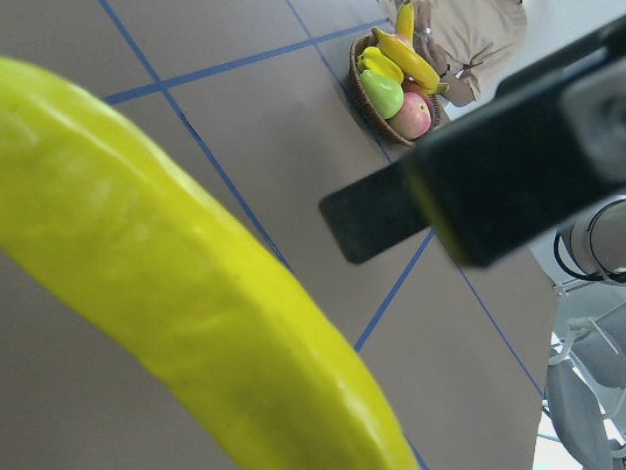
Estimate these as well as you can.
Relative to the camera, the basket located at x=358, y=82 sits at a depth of 91.8 cm.
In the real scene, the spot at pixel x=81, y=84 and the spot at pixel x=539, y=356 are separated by 98.5 cm, point to point.
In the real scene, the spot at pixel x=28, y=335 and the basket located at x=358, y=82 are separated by 67.2 cm, point to point.
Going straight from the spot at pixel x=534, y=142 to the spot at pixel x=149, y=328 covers 9.1 cm.
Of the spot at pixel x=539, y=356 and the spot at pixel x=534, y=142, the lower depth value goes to the spot at pixel x=534, y=142.
